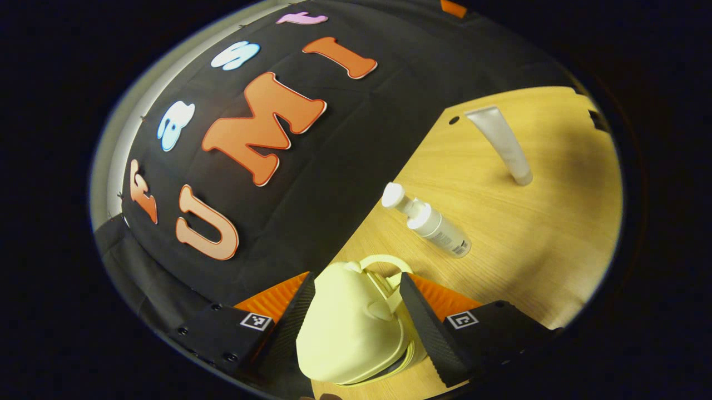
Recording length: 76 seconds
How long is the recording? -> 76 seconds
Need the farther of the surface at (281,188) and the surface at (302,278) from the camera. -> surface at (281,188)
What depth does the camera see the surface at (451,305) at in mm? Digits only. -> 83
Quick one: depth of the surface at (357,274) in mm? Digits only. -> 318
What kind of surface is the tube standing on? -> A light wood-look tabletop
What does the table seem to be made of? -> It seems to be made of light-coloured wood or a wood-effect material.
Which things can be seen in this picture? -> Pale yellow case-like item, white bottle, white tube, colourful letters, gripper fingers, table, black cloth
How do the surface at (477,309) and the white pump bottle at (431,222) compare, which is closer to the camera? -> surface at (477,309)
